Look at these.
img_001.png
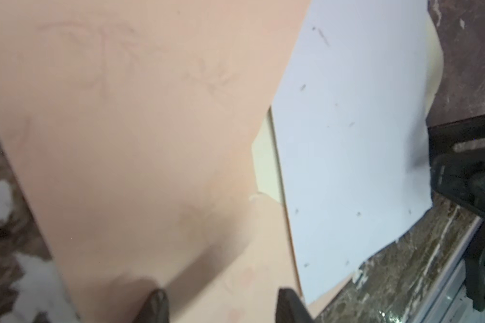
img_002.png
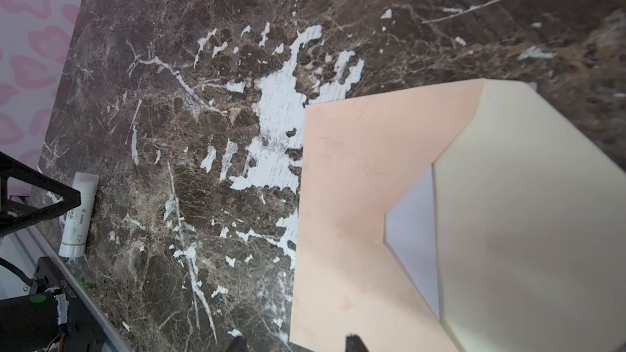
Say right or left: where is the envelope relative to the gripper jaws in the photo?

right

